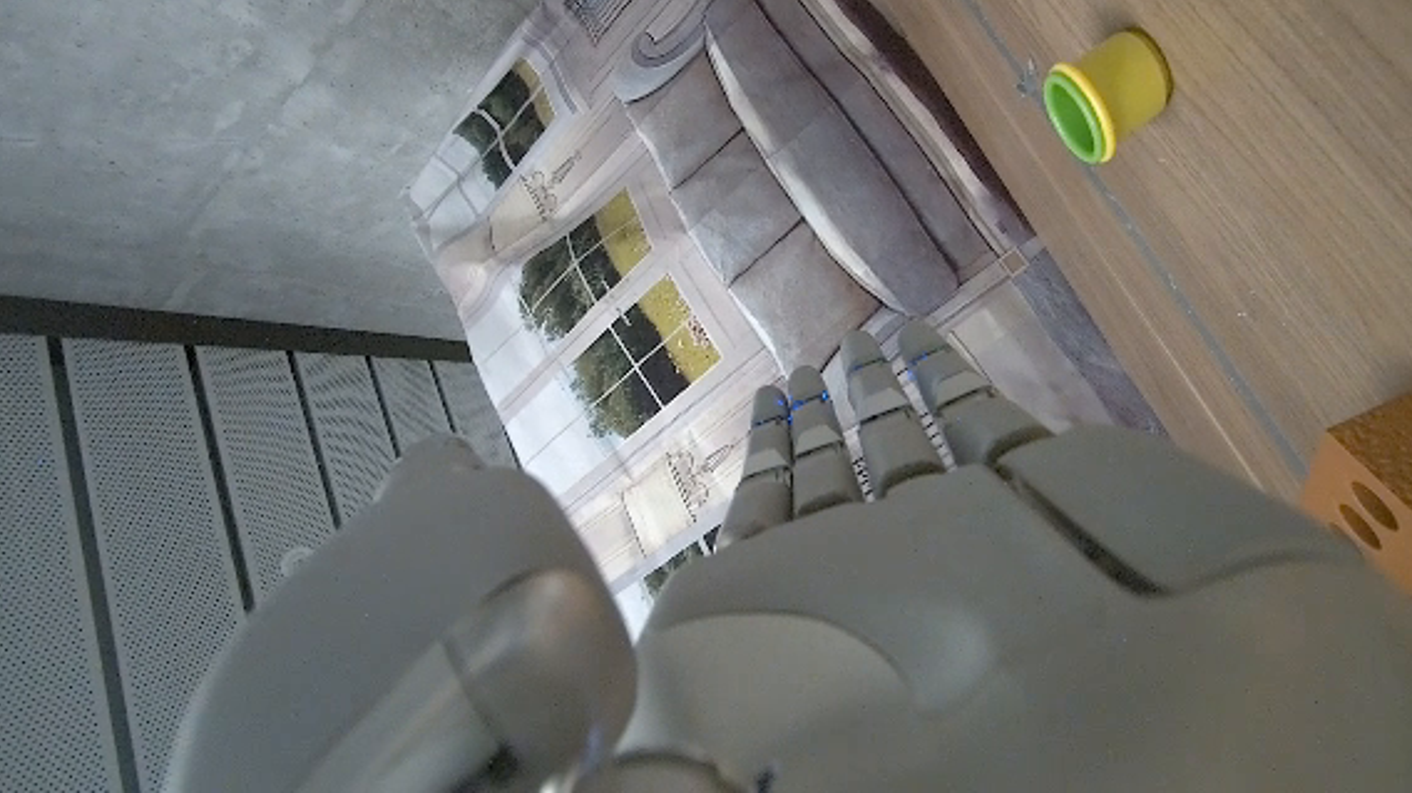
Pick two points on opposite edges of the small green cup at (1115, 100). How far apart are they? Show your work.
True span ≈ 4.6 cm
Opposite edges: (1079, 60), (1141, 128)
Span in the image = √((1141 - 1079)² + (128 - 60)²) = 92 px
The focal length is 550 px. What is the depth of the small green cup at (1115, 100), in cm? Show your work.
Depth = focal length × true span / span in the image = 550 × 4.6 / 92 = 27.5 cm
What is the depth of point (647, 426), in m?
0.876
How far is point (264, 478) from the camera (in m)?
1.248
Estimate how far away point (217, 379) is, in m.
1.257
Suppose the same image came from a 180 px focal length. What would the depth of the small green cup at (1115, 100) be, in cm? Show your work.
Depth = focal length × true span / span in the image = 180 × 4.6 / 92 = 9.0 cm
